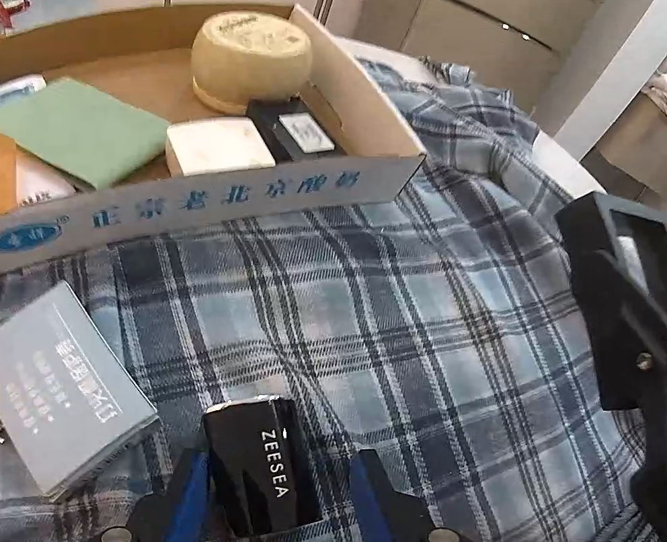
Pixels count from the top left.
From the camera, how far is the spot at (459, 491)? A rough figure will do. approximately 15cm
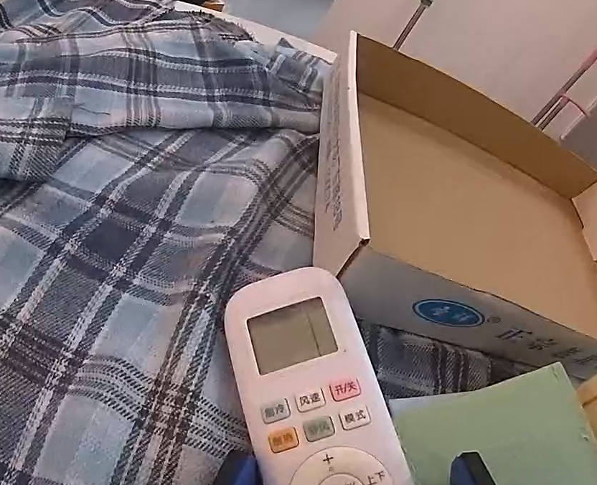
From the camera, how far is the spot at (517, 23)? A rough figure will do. approximately 121cm
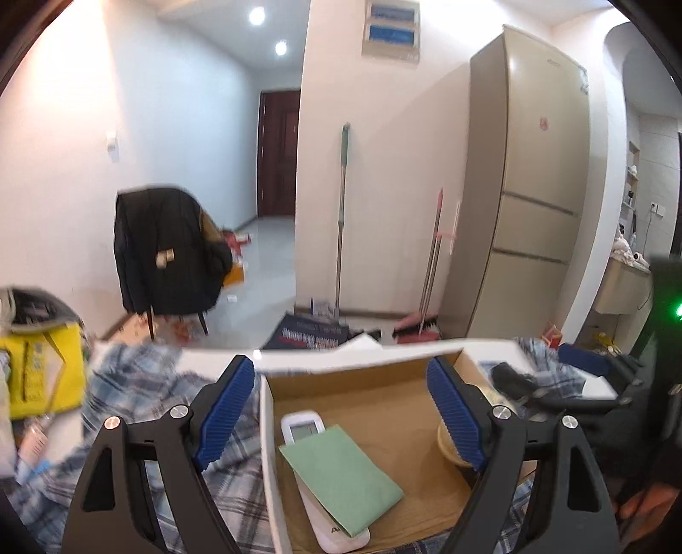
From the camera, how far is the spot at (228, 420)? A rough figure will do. approximately 7cm
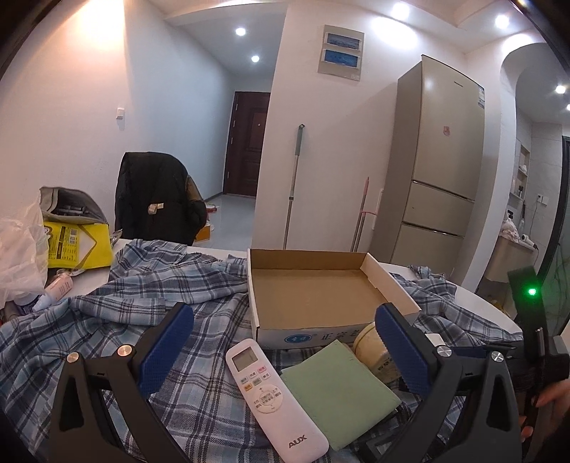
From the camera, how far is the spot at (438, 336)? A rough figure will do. approximately 24cm
